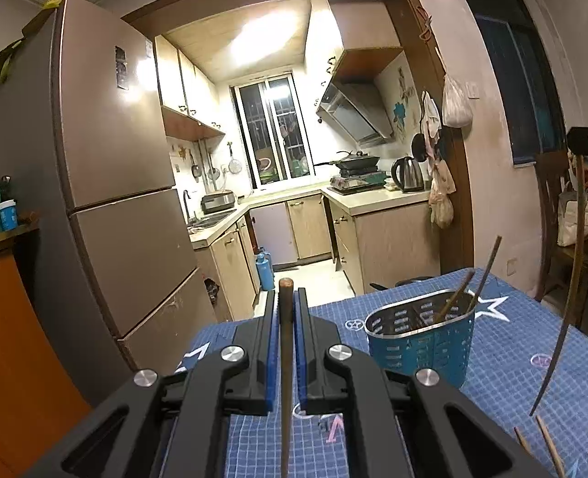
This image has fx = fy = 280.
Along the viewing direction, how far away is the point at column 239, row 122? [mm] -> 3154 mm.
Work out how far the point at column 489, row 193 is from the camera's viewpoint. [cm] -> 116.4 cm.
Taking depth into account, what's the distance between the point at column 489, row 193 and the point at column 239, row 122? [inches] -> 112.0 in.
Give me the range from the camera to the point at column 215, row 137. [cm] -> 308.9 cm.
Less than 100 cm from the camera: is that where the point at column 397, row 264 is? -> No.
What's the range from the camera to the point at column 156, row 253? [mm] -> 835 mm.
